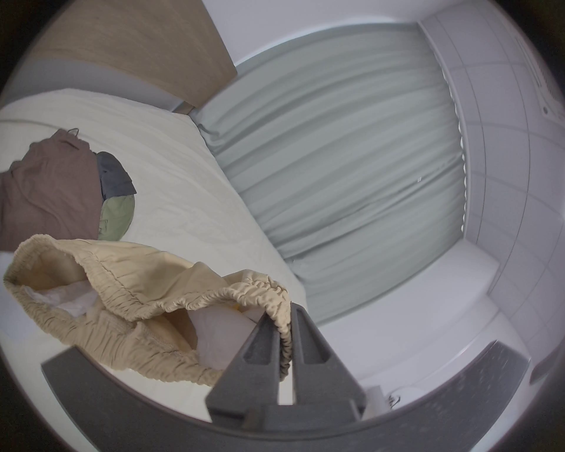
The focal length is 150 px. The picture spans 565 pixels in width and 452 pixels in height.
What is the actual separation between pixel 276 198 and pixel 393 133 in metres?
1.167

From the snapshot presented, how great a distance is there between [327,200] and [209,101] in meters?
1.189

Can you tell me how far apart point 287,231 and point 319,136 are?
2.768ft

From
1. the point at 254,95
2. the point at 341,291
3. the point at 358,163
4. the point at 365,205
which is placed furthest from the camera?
the point at 341,291

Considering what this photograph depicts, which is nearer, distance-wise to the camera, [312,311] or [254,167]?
[254,167]

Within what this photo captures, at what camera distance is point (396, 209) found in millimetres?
1252

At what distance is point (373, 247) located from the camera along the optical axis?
4.690ft

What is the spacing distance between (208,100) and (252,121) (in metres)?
0.367

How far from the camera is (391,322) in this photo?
58.74 inches

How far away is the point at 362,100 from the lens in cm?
89.0

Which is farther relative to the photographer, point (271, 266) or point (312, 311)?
point (312, 311)

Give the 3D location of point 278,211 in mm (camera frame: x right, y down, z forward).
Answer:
(-31, -122, 1282)

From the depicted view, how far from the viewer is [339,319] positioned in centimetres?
182.7

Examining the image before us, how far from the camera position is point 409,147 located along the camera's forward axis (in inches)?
40.92

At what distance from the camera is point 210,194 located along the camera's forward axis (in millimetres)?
761

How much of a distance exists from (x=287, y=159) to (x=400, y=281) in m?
2.048

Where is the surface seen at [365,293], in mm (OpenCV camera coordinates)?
(1046, 848, 1681)

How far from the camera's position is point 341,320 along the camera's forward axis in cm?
180.9

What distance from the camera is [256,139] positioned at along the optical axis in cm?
102.9

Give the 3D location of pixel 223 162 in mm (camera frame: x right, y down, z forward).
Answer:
(-461, -500, 1094)

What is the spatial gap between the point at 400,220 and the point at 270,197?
1314 mm

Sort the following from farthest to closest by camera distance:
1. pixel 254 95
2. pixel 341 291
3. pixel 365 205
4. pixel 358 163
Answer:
pixel 341 291, pixel 365 205, pixel 358 163, pixel 254 95

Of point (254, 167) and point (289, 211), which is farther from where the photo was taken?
point (289, 211)
